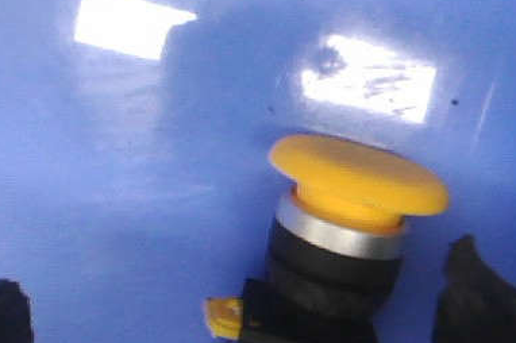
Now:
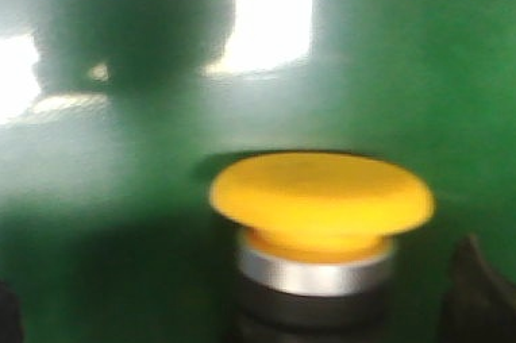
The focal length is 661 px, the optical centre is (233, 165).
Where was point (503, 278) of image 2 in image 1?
on the gripper
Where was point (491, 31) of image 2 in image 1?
out of view
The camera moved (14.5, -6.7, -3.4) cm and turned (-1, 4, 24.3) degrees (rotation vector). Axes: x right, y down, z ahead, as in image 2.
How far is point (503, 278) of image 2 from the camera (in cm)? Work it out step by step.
Same point in image 1: it moves with the camera, so can't triangulate
Depth ≈ 9.6 cm
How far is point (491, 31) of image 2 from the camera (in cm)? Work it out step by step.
Same point in image 1: out of view, so can't triangulate
Depth ≈ 14.1 cm
